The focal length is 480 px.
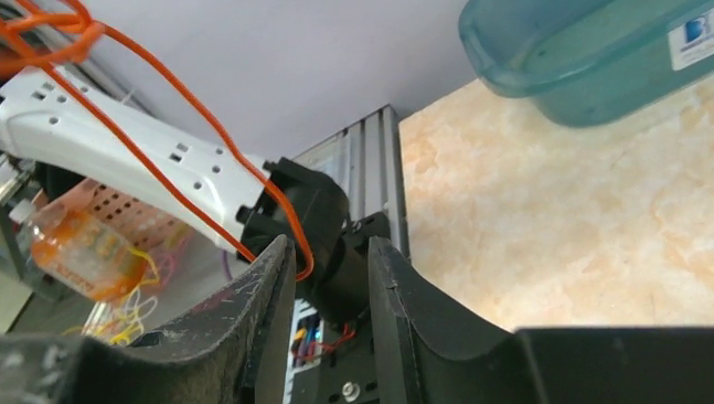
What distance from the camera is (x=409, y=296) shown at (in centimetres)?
9.6

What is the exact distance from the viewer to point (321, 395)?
393 mm

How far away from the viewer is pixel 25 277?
126.16 inches

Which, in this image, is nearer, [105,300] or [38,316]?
[105,300]

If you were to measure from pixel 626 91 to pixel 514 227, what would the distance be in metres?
0.139

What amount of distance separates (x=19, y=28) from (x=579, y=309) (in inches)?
17.25

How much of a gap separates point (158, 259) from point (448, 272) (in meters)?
0.499

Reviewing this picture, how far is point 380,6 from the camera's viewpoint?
569 mm

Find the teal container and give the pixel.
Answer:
[630,32]

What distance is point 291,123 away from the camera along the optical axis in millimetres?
685

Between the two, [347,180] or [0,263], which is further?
[0,263]

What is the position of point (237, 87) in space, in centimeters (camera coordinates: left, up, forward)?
(16.4, 15.7, 64.7)

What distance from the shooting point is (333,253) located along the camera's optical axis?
0.389m

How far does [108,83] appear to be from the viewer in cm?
62.6

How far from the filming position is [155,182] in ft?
1.128

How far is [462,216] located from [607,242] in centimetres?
13.1

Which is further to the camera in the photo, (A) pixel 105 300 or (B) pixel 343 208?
(A) pixel 105 300

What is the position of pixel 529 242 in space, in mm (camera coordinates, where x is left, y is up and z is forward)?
(-136, -31, 382)
